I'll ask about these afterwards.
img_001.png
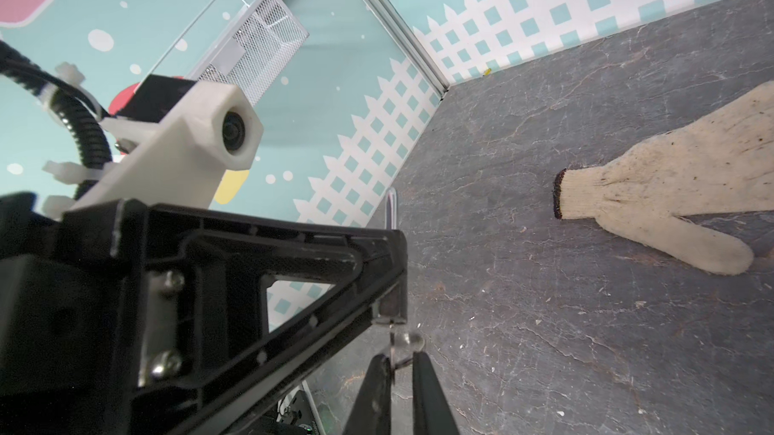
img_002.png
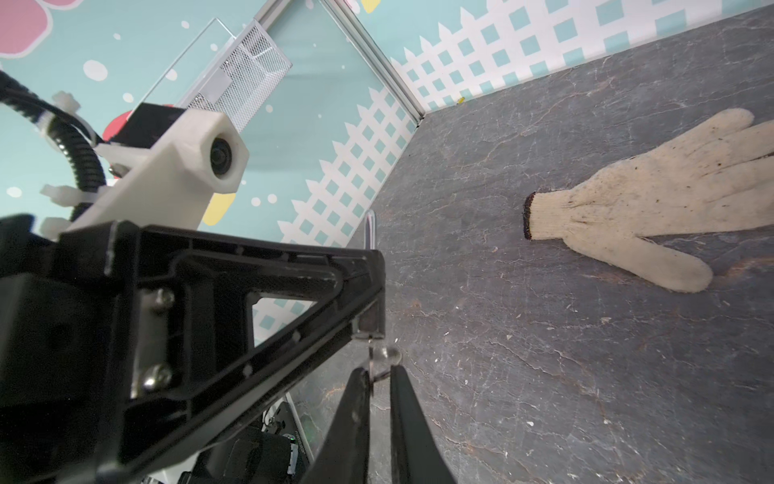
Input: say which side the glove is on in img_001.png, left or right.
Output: right
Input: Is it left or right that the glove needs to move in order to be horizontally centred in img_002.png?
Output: left
